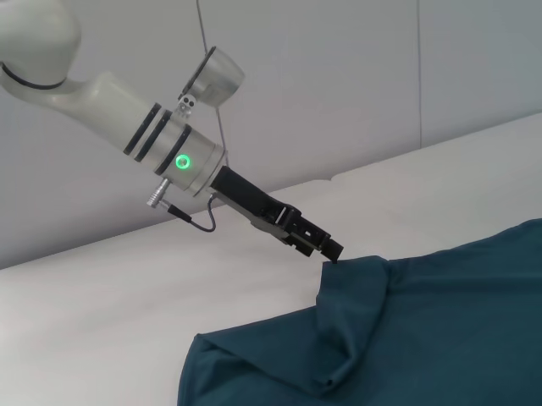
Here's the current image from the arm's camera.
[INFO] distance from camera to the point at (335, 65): 33 in
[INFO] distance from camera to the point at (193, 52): 30 in
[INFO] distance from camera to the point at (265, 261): 26 in
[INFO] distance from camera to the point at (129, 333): 22 in
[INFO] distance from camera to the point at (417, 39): 34 in
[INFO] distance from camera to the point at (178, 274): 26 in
